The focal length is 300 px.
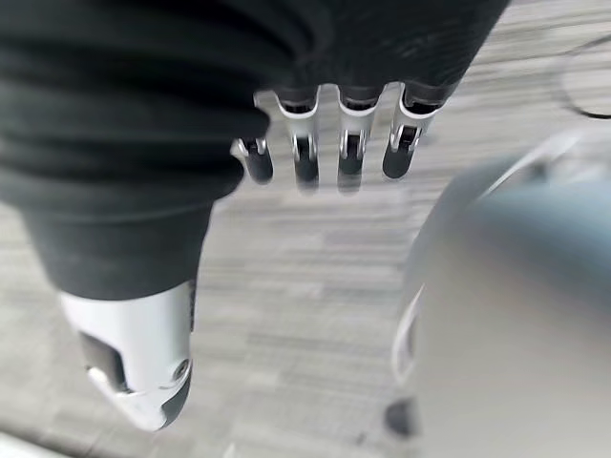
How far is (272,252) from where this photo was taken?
0.660 meters

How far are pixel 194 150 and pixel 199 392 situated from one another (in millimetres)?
715

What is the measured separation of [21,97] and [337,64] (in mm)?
69

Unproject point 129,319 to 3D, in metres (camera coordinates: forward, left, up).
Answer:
(0.087, 0.047, -0.022)

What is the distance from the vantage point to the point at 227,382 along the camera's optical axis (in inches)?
25.50

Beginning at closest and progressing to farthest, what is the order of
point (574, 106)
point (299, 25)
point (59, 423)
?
point (299, 25) → point (574, 106) → point (59, 423)

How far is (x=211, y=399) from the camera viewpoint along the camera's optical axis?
653mm

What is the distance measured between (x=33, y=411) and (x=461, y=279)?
108.4cm

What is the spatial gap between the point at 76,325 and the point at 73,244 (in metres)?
0.039

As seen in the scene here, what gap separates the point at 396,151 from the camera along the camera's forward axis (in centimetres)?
16.3

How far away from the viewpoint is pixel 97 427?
2.413ft

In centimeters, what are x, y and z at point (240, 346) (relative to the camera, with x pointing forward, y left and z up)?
(65.1, 11.0, -22.4)

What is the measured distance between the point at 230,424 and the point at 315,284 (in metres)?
0.342

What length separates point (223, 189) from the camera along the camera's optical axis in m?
0.080

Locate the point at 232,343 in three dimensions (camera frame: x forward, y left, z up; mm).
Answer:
(657, 128, -217)

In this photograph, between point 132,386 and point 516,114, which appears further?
point 516,114

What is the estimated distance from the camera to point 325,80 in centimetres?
9.1

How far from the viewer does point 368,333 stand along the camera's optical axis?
1.895 feet

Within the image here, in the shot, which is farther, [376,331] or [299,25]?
[376,331]

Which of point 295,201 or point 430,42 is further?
point 295,201

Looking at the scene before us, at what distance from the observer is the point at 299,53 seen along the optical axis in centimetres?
7.2

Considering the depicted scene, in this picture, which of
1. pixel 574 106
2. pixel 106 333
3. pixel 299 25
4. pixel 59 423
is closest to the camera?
pixel 299 25

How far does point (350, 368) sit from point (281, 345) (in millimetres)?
146
